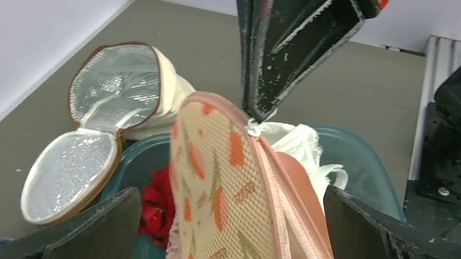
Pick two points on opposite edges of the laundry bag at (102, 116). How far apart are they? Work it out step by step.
True size ~ 28.0 cm
Edge pixels: (22, 191), (166, 58)
Size in pixels = sqrt((166 - 22)**2 + (191 - 58)**2) = 196 px
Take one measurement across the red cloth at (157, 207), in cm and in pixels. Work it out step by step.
True size ~ 10.6 cm
Edge pixels: (154, 243), (162, 169)
Size in pixels = sqrt((162 - 154)**2 + (243 - 169)**2) = 74 px
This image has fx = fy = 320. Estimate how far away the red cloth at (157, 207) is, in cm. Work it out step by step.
Distance = focal length * true size / size in pixels = 320 * 10.6 / 74 = 45.8 cm
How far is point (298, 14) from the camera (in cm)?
17.3
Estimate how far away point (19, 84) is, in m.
0.65
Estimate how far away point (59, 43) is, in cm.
70.5
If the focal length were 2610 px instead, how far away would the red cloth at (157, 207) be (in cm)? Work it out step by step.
Distance = focal length * true size / size in pixels = 2610 * 10.6 / 74 = 373.9 cm
